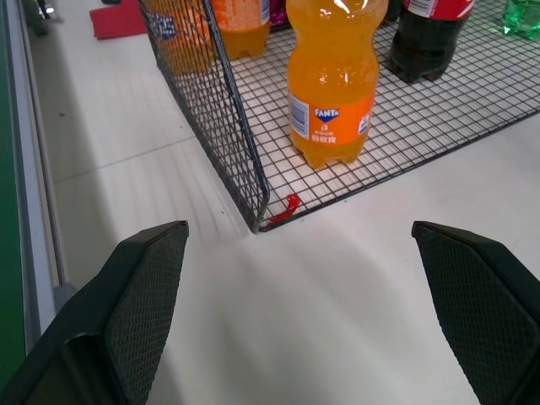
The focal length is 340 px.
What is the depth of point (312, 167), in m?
0.28
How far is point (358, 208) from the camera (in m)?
0.25
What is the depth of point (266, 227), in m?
0.24
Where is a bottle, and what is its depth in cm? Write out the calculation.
Pixel: (330, 75)
Edges: (288, 84), (377, 84)
Apparent span = 377 - 288 = 89 px
Physical span ≈ 5.9 cm
Depth = focal length * physical span / apparent span = 340 * 5.9 / 89 = 22.5 cm
